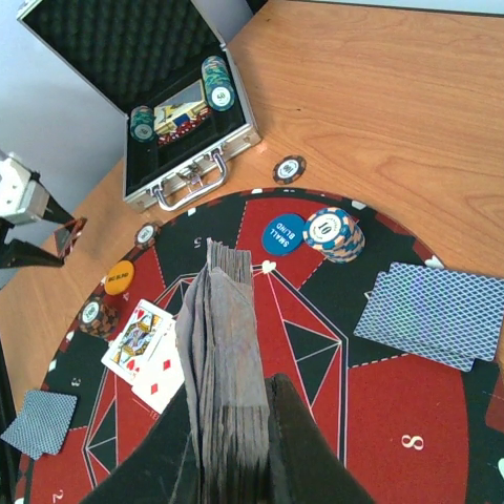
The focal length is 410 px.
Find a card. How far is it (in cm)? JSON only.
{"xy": [132, 349], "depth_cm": 45.7}
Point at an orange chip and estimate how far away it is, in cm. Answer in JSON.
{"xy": [119, 280], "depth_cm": 52.9}
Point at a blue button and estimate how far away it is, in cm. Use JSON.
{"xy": [281, 236], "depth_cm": 42.3}
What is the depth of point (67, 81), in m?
0.658
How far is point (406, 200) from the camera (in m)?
0.374
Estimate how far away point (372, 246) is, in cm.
36.7
